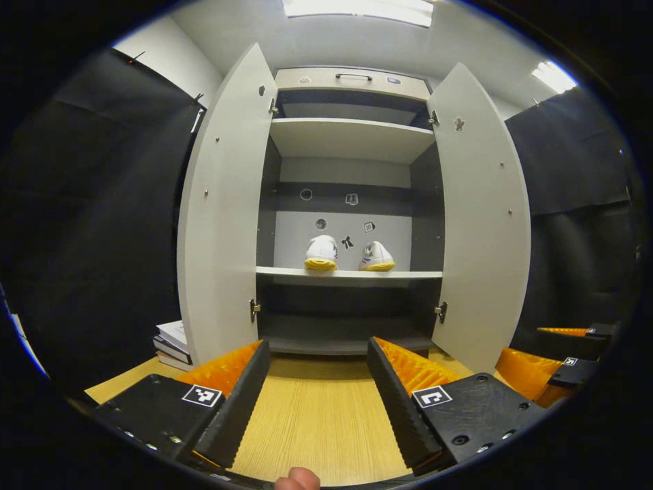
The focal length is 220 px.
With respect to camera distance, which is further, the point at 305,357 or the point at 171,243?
the point at 171,243

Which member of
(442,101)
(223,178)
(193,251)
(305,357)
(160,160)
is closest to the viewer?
(193,251)

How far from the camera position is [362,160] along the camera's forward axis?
2.467ft

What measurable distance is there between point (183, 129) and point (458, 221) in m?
1.373

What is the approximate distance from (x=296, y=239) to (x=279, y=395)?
0.583m

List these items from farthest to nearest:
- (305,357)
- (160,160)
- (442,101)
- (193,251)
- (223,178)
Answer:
1. (160,160)
2. (305,357)
3. (442,101)
4. (223,178)
5. (193,251)

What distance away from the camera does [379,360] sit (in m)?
0.119

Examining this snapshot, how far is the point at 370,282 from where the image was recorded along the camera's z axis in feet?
2.451

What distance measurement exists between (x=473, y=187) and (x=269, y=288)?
2.208ft

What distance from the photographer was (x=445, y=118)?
419 millimetres

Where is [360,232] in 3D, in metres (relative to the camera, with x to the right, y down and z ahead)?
(0.122, -0.052, 0.780)

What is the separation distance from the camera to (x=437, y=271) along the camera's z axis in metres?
0.525

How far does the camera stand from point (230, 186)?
339 millimetres

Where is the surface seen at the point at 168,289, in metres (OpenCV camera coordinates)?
(-0.782, 0.247, 0.845)

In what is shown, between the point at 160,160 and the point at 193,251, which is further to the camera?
the point at 160,160

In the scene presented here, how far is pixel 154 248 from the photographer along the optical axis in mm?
778

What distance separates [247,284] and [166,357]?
0.426m

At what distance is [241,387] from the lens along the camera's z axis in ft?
0.267

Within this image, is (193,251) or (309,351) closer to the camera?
(193,251)

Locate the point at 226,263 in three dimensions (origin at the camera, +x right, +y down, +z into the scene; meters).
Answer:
(-0.175, 0.036, 0.353)

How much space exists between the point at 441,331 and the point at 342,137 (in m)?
0.680

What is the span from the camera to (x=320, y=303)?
2.492 feet

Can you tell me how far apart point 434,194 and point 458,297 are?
13.29 inches
